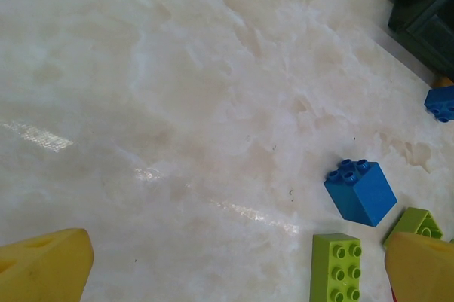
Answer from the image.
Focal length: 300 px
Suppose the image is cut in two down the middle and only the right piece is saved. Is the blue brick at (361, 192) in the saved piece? yes
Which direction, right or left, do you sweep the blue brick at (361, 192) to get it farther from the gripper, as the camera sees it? right
